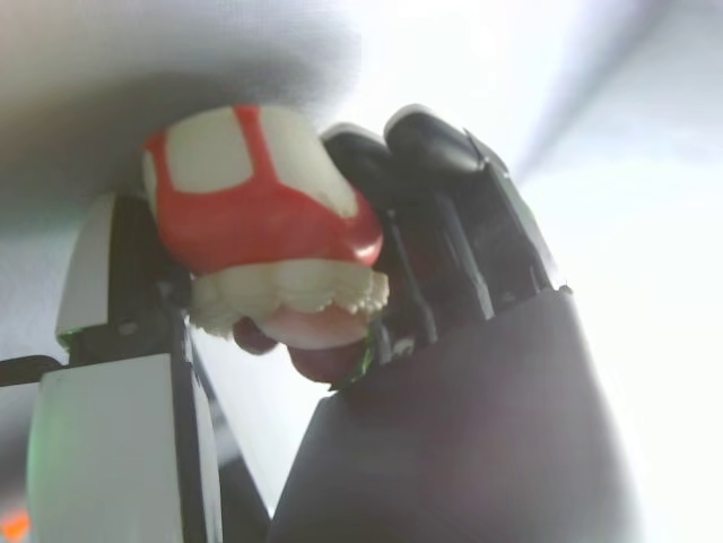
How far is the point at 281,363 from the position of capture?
7.85 inches

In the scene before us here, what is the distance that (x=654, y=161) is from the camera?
0.669 feet

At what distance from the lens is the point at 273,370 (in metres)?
0.20

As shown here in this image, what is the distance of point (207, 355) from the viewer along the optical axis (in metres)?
0.19

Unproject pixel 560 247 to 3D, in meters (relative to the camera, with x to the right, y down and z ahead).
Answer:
(0.131, -0.031, 0.281)

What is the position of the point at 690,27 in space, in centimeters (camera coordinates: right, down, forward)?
(14.5, -12.4, 17.1)

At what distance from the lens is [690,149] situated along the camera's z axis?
7.37 inches

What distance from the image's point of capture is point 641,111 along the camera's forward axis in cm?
20.2

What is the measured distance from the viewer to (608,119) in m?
0.22

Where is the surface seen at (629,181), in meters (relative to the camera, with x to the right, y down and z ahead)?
(0.144, -0.063, 0.219)

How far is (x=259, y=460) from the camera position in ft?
0.57

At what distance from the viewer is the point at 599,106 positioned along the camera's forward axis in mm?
222
